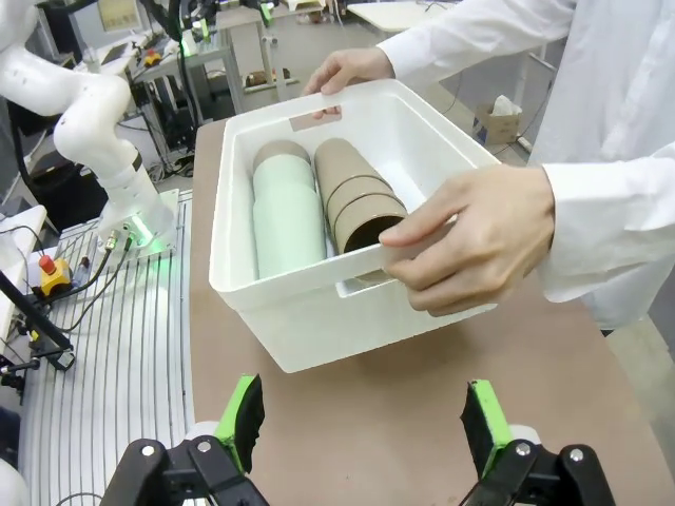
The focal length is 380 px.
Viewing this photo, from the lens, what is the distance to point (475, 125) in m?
2.393

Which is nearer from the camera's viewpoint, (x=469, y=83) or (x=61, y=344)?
(x=61, y=344)

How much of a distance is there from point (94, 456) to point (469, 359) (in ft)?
2.213

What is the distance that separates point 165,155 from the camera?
231.5cm

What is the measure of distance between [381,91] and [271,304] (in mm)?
379

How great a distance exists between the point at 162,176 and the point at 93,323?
6.490 ft

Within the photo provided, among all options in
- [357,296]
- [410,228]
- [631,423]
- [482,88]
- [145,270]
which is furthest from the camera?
[482,88]

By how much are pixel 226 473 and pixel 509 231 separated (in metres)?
0.205

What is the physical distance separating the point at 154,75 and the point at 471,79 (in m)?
2.493

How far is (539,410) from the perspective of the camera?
1.375ft

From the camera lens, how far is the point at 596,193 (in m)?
0.215

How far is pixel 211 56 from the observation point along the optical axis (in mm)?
1923

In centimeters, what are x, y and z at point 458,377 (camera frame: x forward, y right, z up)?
(46.6, 15.8, -14.9)

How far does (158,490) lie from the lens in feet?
0.252

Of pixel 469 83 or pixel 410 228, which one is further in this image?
pixel 469 83

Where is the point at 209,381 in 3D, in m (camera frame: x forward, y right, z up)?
(0.491, -0.179, -0.162)

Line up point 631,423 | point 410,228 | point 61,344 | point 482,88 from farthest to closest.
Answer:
point 482,88, point 61,344, point 631,423, point 410,228

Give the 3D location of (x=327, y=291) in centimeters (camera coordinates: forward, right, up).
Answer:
(29.0, -0.8, -2.1)

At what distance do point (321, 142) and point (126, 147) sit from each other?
49.6cm

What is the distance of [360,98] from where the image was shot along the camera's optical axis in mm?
513

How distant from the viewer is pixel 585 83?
41.8cm

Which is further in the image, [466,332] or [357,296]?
[466,332]

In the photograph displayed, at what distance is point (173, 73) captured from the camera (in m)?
1.887
